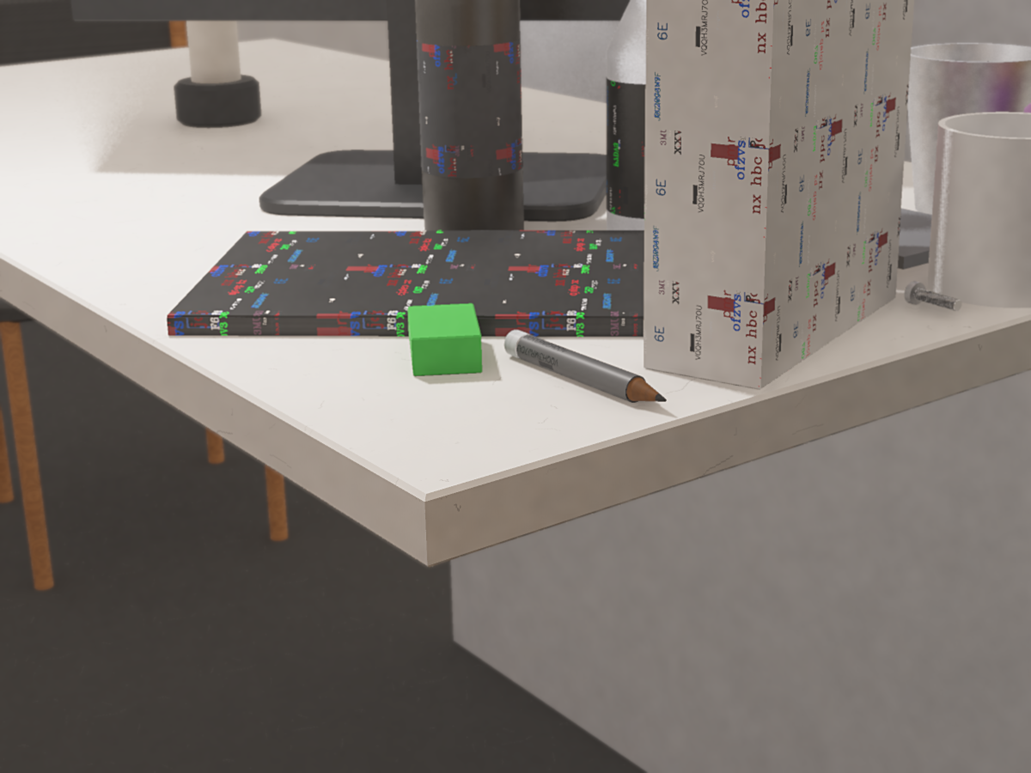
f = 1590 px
Q: Between the bolt at 921,295 and the marker at 581,368, what's the distance? Tell me briefly.
A: Approximately 20.5 centimetres.
Q: Tell me the depth offset from the block at 444,340 to the spot at pixel 67,154. Tell me briefly.
A: Around 51.2 centimetres deeper.
Q: Please tell me the depth of the bolt at 921,295 as seen from the camera. Tell me briefly.
A: Somewhere near 79.3 centimetres.
